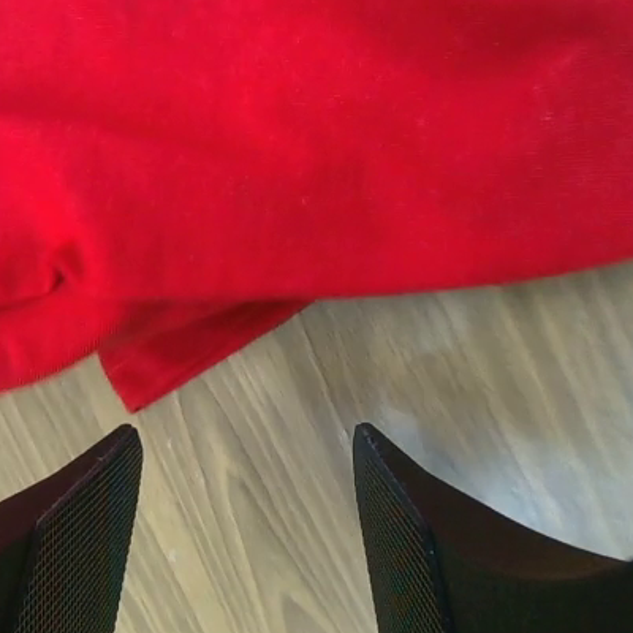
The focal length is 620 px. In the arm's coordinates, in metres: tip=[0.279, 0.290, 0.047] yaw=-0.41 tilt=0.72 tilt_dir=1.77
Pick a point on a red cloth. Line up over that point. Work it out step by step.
Red cloth: pixel (30, 171)
Going straight down, the gripper lands at: (296, 396)
Gap right in the picture: about -0.066 m
Gap up in the picture: about 0.062 m
Picture right, in the arm's axes = (cos(yaw), sin(yaw)) = (cos(-0.41), sin(-0.41)) = (0.917, -0.399)
Picture up, in the arm's axes = (-sin(yaw), cos(yaw)) = (0.399, 0.917)
Move = gap right * picture right + gap up * picture up = -0.066 * (0.917, -0.399) + 0.062 * (0.399, 0.917) = (-0.036, 0.083) m
Goal = tip + move = (0.279, 0.290) + (-0.036, 0.083) = (0.243, 0.373) m
Distance to move = sqrt((-0.036)^2 + 0.083^2) = 0.090 m
Lined up already (within 0.02 m)? 0.090 >= 0.02, so no
